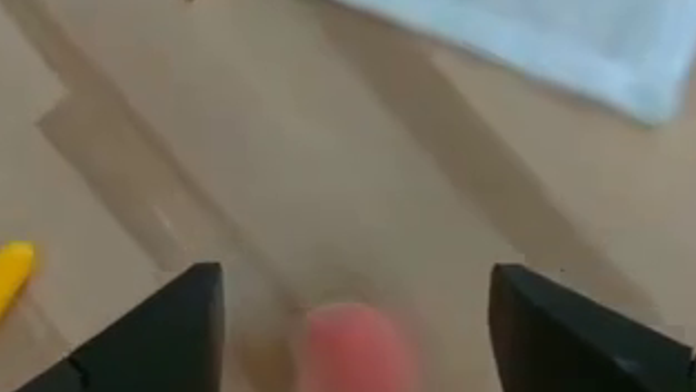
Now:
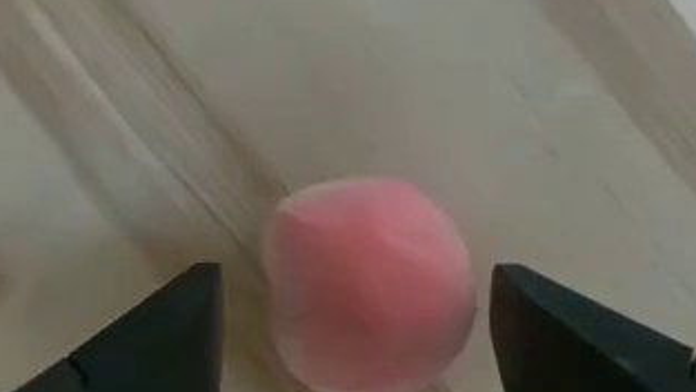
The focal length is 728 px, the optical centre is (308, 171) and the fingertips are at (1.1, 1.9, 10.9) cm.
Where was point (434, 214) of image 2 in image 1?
[391, 328]
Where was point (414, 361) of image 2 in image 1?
out of view
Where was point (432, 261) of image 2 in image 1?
[392, 352]
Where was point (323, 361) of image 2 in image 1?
out of view
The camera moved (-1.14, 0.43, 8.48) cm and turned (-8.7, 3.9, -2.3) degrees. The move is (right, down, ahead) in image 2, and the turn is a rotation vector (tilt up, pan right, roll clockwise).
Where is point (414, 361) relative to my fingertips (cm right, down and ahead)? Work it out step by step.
Same point in image 1: out of view, so can't triangulate
Depth: about 11.5 cm
Right of the camera = (x - centre x) * depth / focal length = (414 - 308) * 11.5 / 728 = 1.7 cm
Down from the camera = (y - centre y) * depth / focal length = (361 - 171) * 11.5 / 728 = 3.0 cm
From the fingertips = (right, down, depth) - fingertips = (1.7, 3.0, 11.5) - (1.1, 1.9, 10.9) = (0.6, 1.1, 0.6) cm
Would the fingertips close on that exact spot? maybe
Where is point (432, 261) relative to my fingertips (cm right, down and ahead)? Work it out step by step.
Same point in image 1: (392, 352)
Lens distortion: small
Corrected for the turn = (392, 352) rotated by (8.7, -3.9, 2.3) degrees = (336, 240)
Disparity in x = 336 - 432 = -96 px
Pixels from centre = 336 - 308 = 28 px
Depth = (focal length * move right - pixels from centre * move ahead) / disparity = (728 * (-1.14) - 28 * 8.48) / (-96) = (-829.92 - 237.44) / (-96) = -1067.36 / (-96) = 11.1 cm
Right of the camera = (x - centre x) * depth / focal length = (432 - 308) * 11.1 / 728 = 1.9 cm
Down from the camera = (y - centre y) * depth / focal length = (261 - 171) * 11.1 / 728 = 1.4 cm
From the fingertips = (right, down, depth) - fingertips = (1.9, 1.4, 11.1) - (1.1, 1.9, 10.9) = (0.8, -0.5, 0.2) cm
Would the fingertips close on that exact spot? yes
